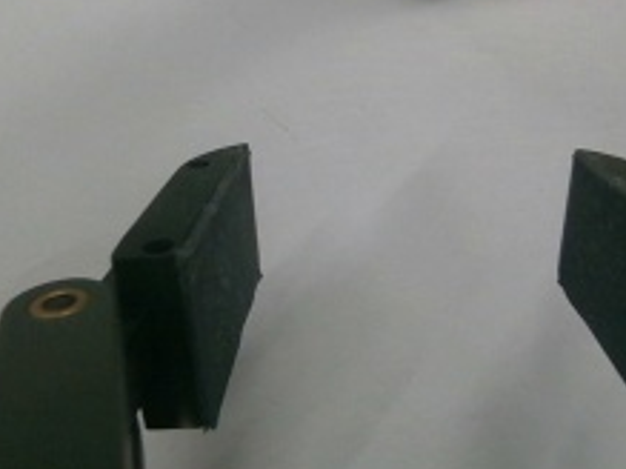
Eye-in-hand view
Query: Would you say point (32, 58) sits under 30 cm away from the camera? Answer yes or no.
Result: yes
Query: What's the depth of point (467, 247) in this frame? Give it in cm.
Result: 13.4 cm
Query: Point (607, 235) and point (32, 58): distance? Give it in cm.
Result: 13.2 cm
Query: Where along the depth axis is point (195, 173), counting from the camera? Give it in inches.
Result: 3.8 in
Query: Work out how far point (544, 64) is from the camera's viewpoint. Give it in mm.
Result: 162 mm
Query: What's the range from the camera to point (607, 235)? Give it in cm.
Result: 8.9 cm
